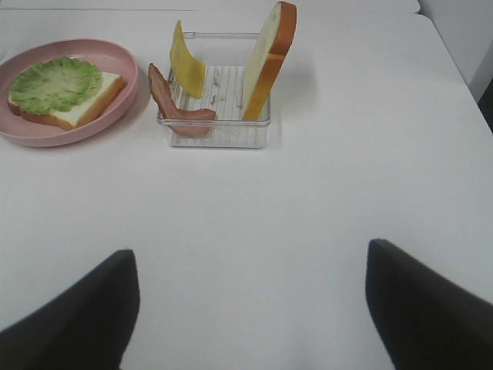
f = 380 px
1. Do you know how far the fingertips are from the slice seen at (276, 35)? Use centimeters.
I estimate 35.1 cm.
